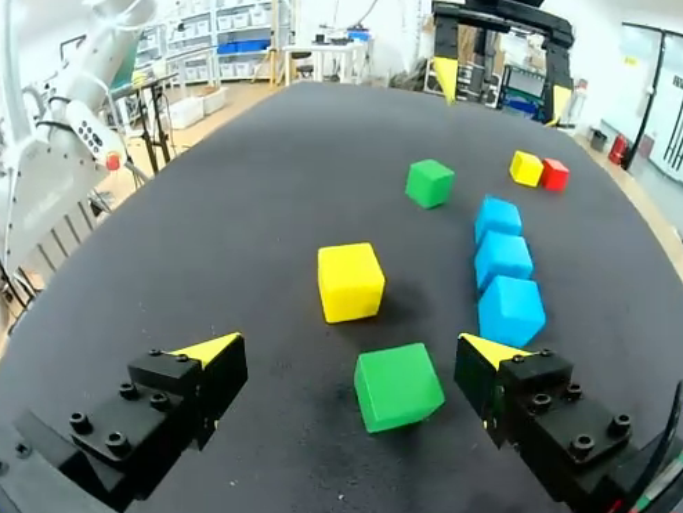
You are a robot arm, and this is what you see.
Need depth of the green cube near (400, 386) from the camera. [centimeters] 10.7 centimeters.
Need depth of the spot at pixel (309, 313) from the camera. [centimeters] 16.7 centimeters.
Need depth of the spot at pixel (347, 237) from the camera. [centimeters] 21.4 centimeters.
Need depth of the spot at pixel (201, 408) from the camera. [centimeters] 6.9 centimeters.
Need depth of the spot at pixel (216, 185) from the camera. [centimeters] 26.1 centimeters.
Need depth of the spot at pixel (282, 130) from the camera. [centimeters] 36.0 centimeters.
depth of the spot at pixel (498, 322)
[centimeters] 13.5 centimeters.
